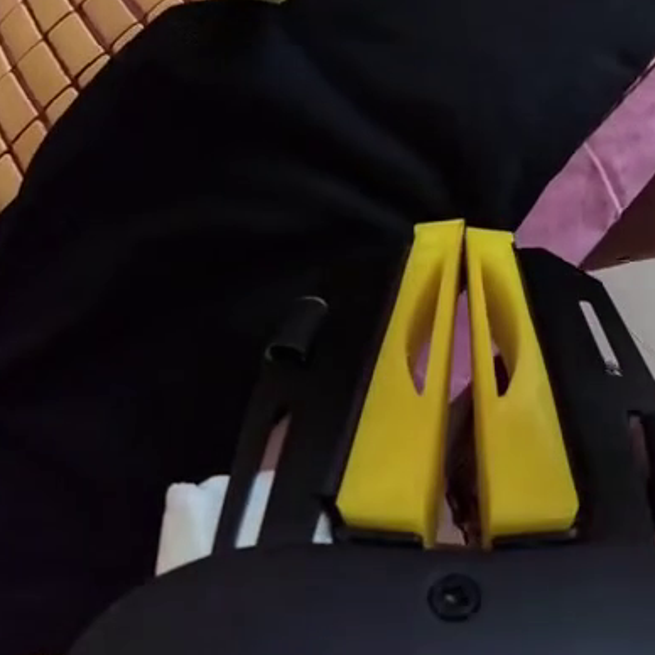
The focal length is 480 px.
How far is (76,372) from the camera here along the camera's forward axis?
0.833 feet

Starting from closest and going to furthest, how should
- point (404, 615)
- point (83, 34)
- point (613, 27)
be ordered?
1. point (404, 615)
2. point (613, 27)
3. point (83, 34)

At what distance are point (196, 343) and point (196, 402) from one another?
0.098ft

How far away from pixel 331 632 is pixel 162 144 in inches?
9.61

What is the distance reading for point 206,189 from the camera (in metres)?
0.237

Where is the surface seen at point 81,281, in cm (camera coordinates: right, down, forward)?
(-13.3, -1.9, 24.6)

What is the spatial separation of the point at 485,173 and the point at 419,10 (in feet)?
0.332

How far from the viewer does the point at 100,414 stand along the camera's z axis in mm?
254

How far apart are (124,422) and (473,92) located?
25.6cm

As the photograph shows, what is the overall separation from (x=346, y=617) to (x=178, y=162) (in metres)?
0.234

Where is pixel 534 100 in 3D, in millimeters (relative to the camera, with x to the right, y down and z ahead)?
(109, -123, 220)

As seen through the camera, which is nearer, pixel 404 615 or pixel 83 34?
pixel 404 615

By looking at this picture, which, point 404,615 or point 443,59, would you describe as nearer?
point 404,615

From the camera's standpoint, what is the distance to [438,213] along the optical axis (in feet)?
0.764

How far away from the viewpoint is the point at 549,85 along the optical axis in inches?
8.63

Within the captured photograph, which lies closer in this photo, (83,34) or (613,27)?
(613,27)

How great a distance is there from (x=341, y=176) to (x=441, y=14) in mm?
112

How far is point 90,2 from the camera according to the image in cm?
26.7

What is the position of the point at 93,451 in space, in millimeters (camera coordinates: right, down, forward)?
(-131, 71, 255)

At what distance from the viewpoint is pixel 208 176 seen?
237 mm

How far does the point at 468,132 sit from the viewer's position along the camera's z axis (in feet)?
0.736

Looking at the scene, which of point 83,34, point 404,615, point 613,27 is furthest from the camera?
point 83,34

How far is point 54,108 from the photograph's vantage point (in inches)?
10.61
